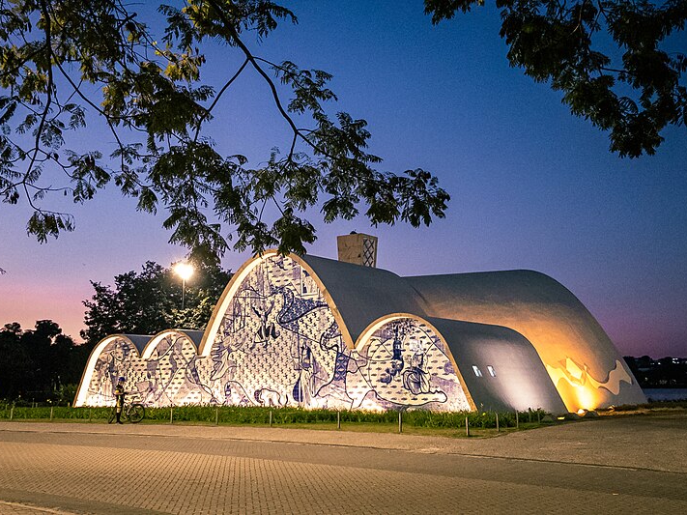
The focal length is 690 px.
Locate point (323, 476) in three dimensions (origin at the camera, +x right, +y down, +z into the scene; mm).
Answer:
(-329, 3555, 11164)

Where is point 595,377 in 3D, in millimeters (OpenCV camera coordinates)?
(10794, 5130, 29477)

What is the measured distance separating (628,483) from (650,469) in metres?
1.74

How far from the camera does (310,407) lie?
2570 centimetres

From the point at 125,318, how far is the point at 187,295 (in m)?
5.81

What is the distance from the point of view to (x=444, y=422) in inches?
787

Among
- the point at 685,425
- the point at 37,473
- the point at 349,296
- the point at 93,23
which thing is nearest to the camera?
the point at 93,23

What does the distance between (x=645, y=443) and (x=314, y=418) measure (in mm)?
10623

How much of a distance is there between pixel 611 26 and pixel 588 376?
24.8 meters

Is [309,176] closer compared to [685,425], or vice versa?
[309,176]

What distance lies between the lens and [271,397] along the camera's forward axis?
88.7 ft

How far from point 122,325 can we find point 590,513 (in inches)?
2101

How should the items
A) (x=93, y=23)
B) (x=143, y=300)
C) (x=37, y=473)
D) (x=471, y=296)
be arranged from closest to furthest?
(x=93, y=23), (x=37, y=473), (x=471, y=296), (x=143, y=300)

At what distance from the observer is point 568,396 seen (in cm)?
2846

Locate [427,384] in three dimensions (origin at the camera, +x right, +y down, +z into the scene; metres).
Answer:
(2.83, 4.26, 23.17)

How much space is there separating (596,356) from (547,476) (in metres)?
20.6

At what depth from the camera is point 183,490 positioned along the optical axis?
9.95 metres

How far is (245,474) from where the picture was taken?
37.6 ft

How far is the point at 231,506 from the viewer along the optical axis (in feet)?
28.7

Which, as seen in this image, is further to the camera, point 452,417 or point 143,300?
point 143,300

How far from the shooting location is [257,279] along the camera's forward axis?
93.3 feet

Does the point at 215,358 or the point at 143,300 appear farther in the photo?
the point at 143,300

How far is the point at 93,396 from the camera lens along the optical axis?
3248 centimetres
